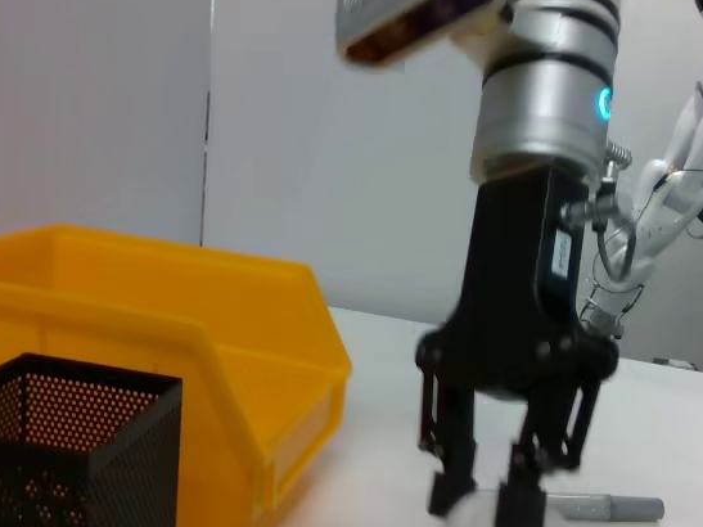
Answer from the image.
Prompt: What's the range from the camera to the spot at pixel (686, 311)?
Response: Relative to the camera, the spot at pixel (686, 311) sits at a depth of 2436mm.

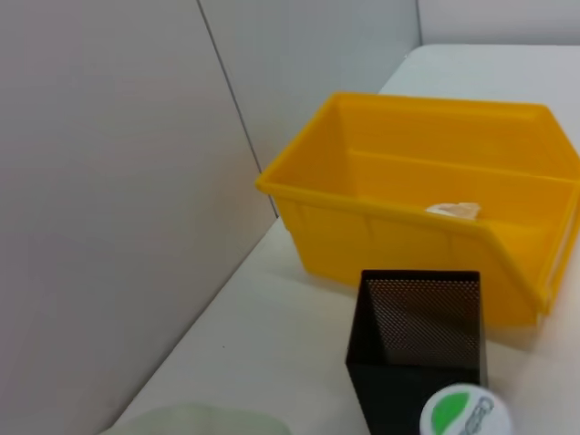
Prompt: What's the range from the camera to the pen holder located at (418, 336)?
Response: Relative to the camera, the pen holder located at (418, 336) sits at a depth of 386mm.

